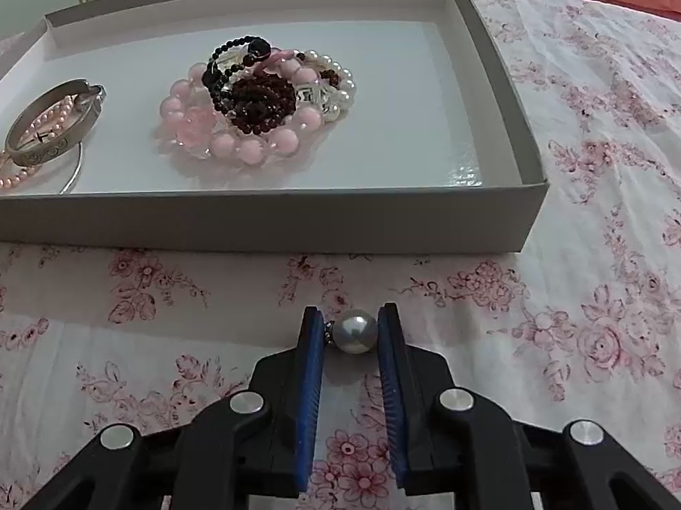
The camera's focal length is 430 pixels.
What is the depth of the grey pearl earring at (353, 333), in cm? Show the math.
True span ≈ 1.3 cm
Endpoints: (353, 309), (353, 354)
Span in the image = 354 - 309 = 45 px
Distance from the camera = focal length * true span / span in the image = 430 * 1.3 / 45 = 12.4 cm
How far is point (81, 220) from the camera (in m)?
0.135
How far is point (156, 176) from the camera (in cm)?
17.6
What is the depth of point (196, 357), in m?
0.125
